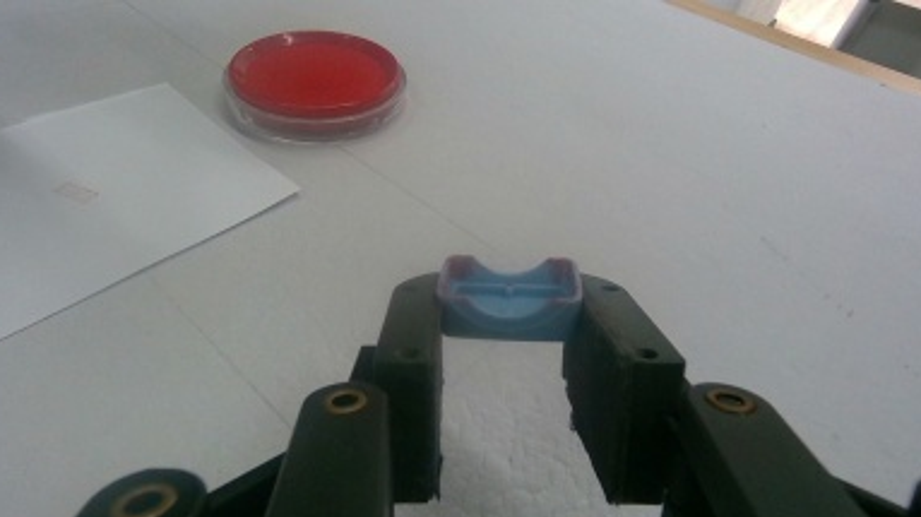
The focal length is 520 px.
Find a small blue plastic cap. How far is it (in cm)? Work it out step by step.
Position in the image: (510, 306)
Edges: (438, 296), (580, 300)
Size in the image = sqrt((580 - 438)**2 + (300 - 296)**2) = 142 px
Real size ~ 2.2 cm
Depth = focal length * real size / size in the image = 520 * 2.2 / 142 = 8.1 cm
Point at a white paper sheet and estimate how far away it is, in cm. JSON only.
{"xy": [92, 188], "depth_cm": 18.7}
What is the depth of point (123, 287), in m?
0.159
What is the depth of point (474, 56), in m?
0.289
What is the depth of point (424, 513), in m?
0.123
